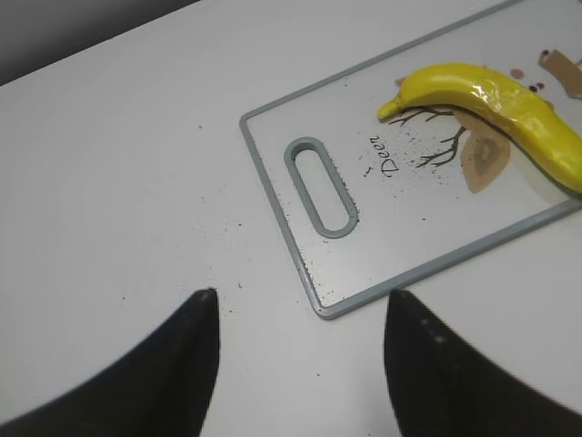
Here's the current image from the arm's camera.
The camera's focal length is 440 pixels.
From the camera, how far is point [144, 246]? ~16.5 in.
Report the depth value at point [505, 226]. ~14.1 in.
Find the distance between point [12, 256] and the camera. ~17.5 in.
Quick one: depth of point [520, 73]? ~16.6 in.
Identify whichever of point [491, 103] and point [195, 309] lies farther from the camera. Point [491, 103].
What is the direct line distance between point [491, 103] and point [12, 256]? ~18.5 in.
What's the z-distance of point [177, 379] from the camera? ~3.3 in.
